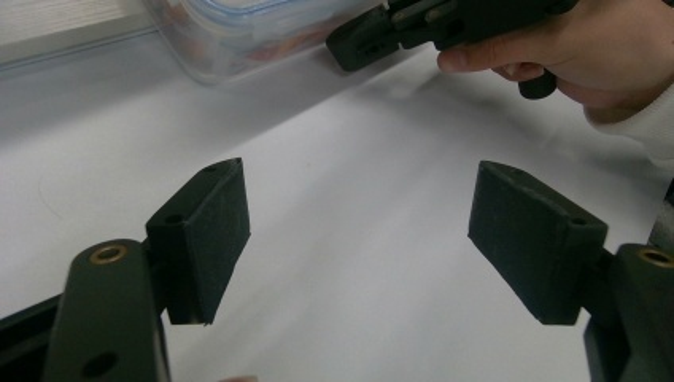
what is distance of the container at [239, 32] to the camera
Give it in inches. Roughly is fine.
Approx. 6 in.
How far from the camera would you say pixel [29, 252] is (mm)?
Approx. 132 mm.
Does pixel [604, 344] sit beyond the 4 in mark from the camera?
Nope.
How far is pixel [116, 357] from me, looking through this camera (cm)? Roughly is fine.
Approx. 5 cm.
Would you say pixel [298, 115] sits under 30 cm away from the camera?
Yep.
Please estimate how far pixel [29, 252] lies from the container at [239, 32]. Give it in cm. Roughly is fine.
Approx. 12 cm.
